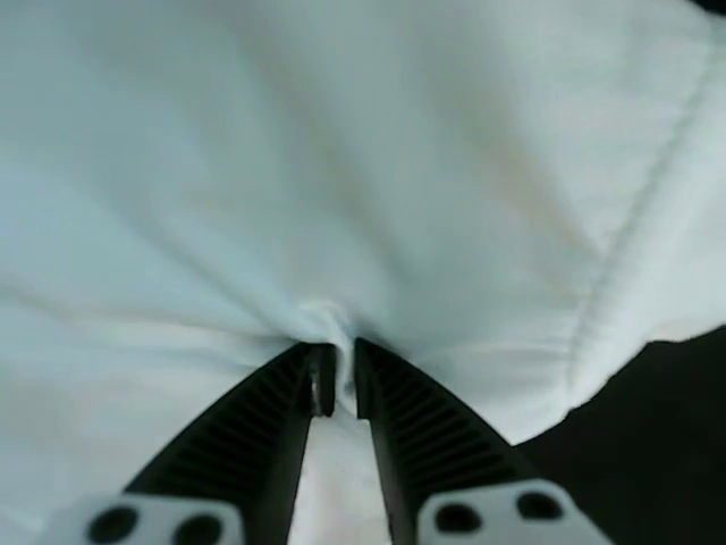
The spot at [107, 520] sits 8.3 centimeters from the camera.
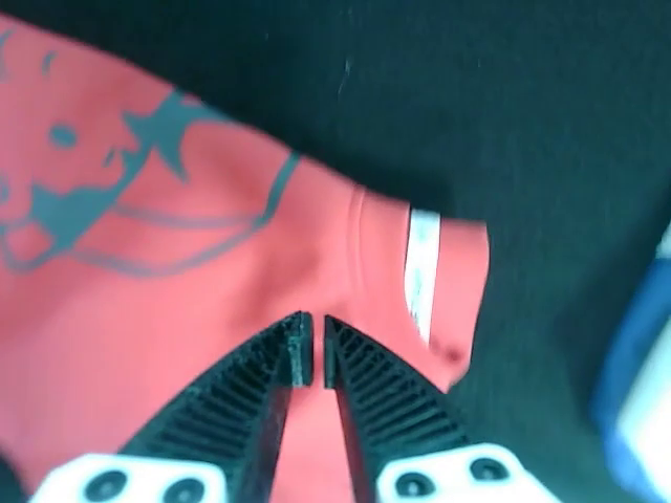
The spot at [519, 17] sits 20.0 centimeters from the camera.
